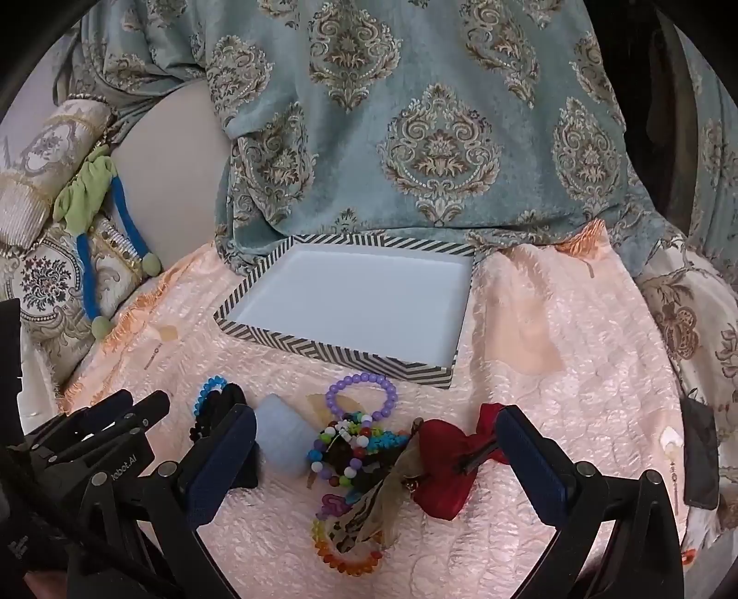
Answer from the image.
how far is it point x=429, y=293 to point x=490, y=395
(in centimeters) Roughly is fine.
Around 17 centimeters.

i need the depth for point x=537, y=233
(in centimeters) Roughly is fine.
Around 42 centimeters.

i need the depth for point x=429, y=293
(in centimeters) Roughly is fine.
Around 38 centimeters.

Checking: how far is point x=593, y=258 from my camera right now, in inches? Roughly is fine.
Around 15 inches.

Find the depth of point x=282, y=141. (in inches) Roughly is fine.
Around 18 inches.

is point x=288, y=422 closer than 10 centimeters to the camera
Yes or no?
No.

